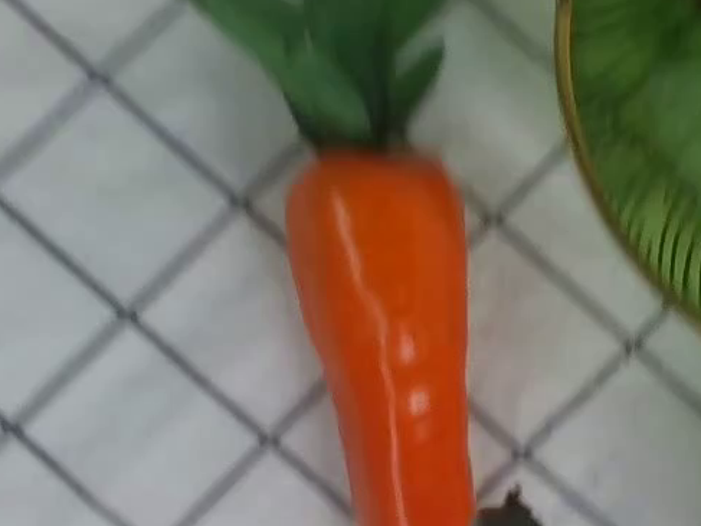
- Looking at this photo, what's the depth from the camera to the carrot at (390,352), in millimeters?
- 290 mm
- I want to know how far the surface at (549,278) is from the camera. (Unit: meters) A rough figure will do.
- 0.34 m
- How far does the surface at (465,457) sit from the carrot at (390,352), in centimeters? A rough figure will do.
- 3 cm
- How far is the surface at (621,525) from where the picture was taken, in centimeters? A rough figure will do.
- 33 cm
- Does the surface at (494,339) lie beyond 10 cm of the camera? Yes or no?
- yes
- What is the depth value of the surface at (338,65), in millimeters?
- 317 mm
